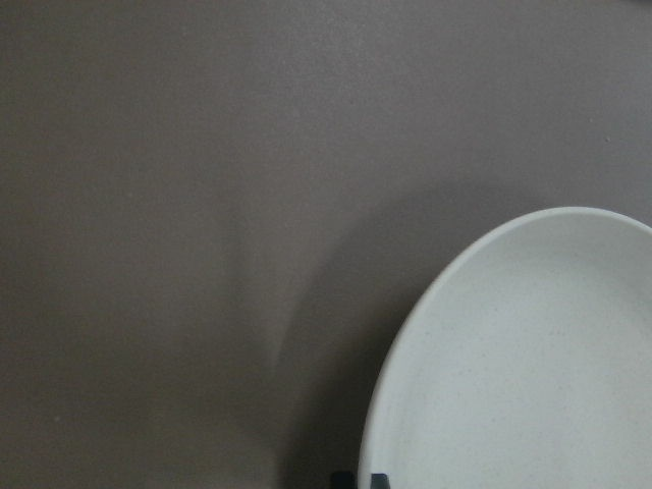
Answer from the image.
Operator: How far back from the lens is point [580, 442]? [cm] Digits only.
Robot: 20.4
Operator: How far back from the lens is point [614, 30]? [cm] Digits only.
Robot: 26.4
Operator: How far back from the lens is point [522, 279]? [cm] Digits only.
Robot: 19.6
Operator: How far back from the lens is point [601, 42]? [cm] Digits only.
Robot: 25.9
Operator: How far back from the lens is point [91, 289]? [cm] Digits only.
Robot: 15.0
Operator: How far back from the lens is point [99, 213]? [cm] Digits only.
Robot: 15.3
